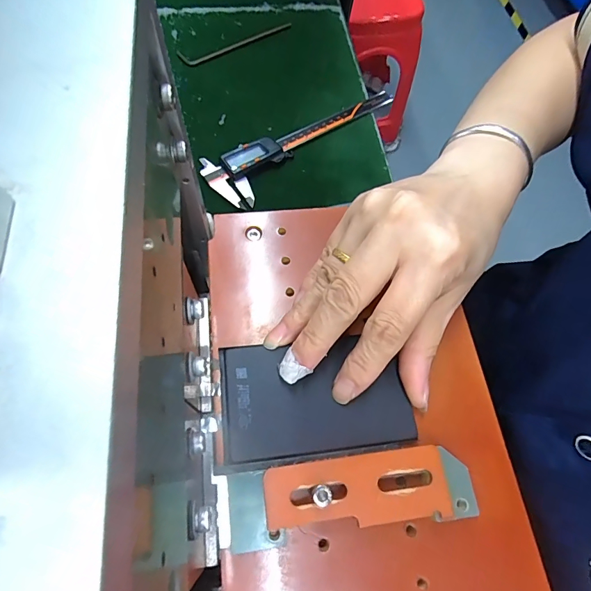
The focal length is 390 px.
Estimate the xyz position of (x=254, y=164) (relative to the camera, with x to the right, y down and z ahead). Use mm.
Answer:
(-40, -128, 379)

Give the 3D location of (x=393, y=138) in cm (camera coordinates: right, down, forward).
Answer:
(34.5, -55.2, 136.0)

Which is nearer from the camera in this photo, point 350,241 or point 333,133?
point 350,241

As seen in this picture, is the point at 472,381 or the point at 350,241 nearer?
the point at 350,241

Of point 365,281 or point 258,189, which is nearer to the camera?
point 365,281

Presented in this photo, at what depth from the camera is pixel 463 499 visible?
0.172 m

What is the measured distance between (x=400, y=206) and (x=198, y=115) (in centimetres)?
33.3

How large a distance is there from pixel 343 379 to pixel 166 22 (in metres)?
0.507

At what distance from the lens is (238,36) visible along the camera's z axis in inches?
18.66

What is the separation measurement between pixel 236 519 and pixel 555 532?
154 millimetres

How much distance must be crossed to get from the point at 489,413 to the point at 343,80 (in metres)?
0.397

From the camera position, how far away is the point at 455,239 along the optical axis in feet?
0.514

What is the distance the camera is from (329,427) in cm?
18.3

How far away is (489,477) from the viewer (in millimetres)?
184

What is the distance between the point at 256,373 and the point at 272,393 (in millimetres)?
12

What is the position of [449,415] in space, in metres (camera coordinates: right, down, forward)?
(0.078, 0.060, 0.195)

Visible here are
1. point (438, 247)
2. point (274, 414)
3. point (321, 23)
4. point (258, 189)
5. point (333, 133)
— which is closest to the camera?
point (438, 247)

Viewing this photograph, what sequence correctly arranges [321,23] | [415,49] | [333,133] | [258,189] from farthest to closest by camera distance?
1. [415,49]
2. [321,23]
3. [333,133]
4. [258,189]

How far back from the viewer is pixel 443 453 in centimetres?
17.8

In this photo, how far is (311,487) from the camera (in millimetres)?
166

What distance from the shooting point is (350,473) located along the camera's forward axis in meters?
0.169

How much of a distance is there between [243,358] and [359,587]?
110 mm

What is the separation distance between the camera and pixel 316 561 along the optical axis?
167mm
